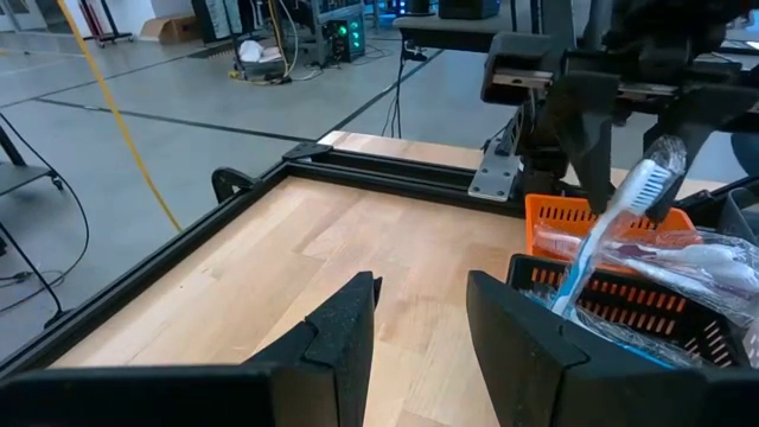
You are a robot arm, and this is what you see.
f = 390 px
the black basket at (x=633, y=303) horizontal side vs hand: right
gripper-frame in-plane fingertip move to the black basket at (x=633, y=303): right: 193 mm, then down: 115 mm
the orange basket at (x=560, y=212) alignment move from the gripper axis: right: 179 mm, then down: 80 mm
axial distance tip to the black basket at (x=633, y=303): 171 mm
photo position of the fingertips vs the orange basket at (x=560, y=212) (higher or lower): lower
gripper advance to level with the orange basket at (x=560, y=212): 291 mm
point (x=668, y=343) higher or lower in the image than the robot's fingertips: lower
